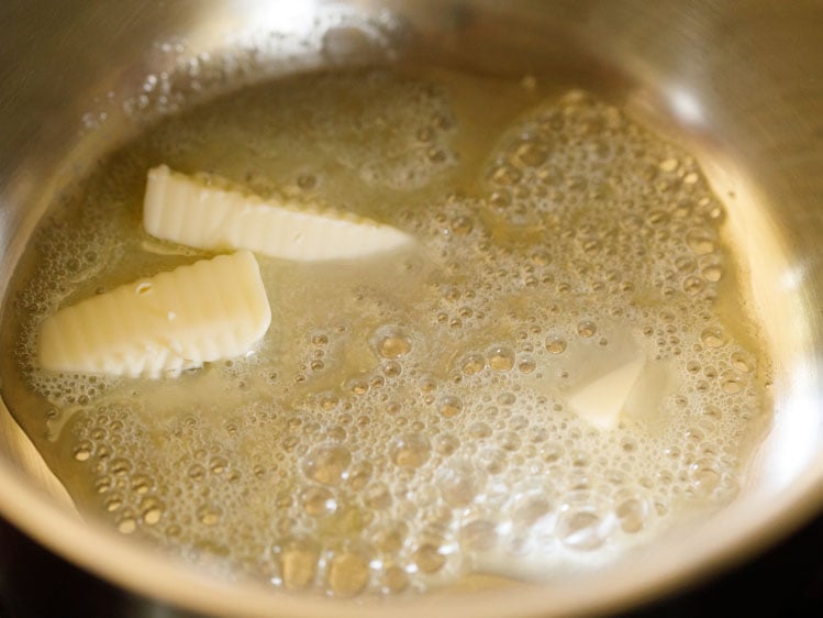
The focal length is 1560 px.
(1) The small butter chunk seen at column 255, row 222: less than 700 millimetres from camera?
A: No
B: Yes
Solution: B
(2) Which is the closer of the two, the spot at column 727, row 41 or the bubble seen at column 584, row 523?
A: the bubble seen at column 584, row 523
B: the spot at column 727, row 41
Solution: A
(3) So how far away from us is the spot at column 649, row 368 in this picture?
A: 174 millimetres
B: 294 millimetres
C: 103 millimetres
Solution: B
